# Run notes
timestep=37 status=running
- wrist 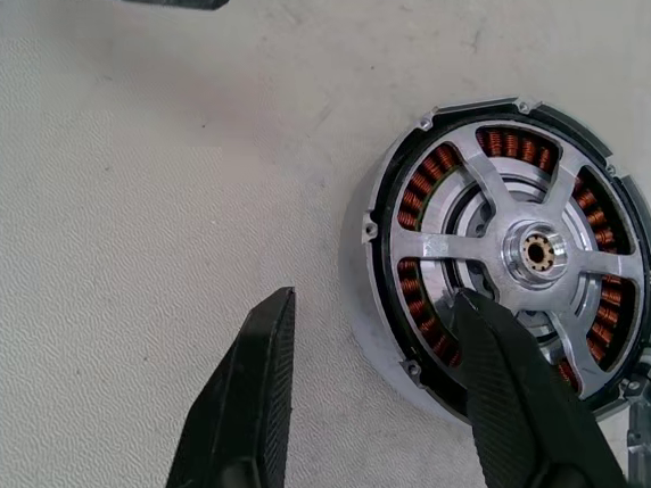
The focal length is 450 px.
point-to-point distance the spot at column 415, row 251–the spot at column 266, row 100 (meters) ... 0.07
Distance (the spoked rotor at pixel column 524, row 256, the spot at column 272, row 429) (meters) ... 0.07
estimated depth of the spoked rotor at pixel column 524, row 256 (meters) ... 0.11
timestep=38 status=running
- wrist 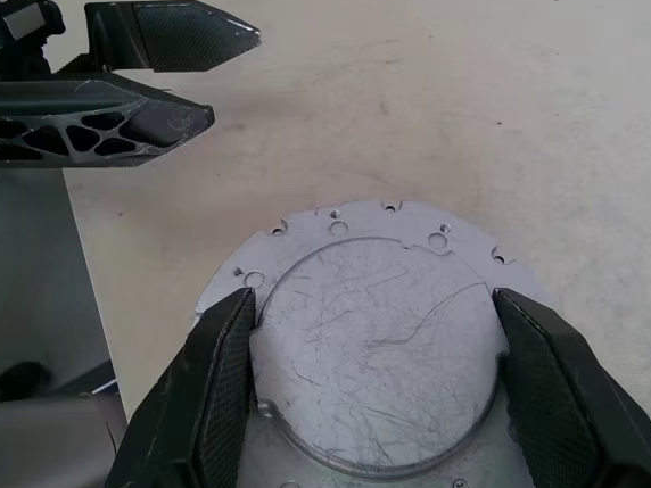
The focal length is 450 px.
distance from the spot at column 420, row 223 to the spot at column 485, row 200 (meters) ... 0.07
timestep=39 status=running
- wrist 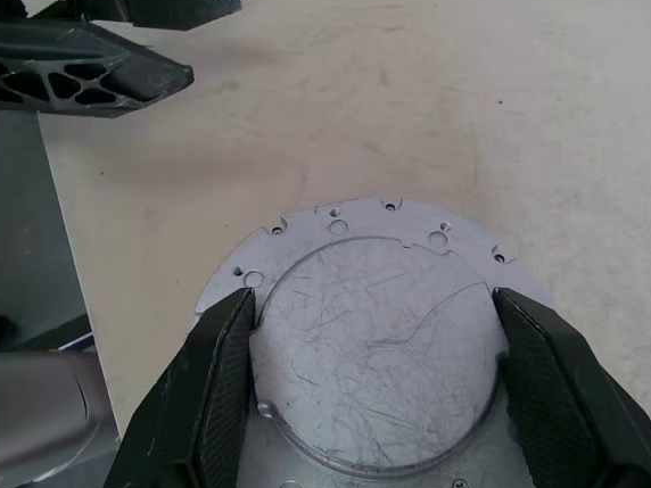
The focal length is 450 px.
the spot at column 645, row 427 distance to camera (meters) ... 0.07
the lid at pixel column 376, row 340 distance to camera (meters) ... 0.09
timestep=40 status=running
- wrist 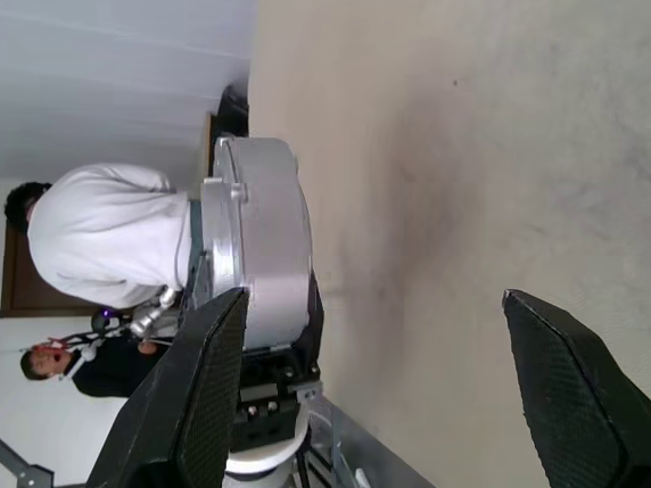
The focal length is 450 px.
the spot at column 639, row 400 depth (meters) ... 0.07
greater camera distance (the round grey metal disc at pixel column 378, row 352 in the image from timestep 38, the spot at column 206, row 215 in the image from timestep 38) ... spot at column 206, row 215 in the image from timestep 38
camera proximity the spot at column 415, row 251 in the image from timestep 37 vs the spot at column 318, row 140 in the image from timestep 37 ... spot at column 415, row 251 in the image from timestep 37
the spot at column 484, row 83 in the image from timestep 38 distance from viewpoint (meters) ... 0.22
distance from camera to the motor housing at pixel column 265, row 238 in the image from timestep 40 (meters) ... 0.15
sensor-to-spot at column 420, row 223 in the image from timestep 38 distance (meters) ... 0.11
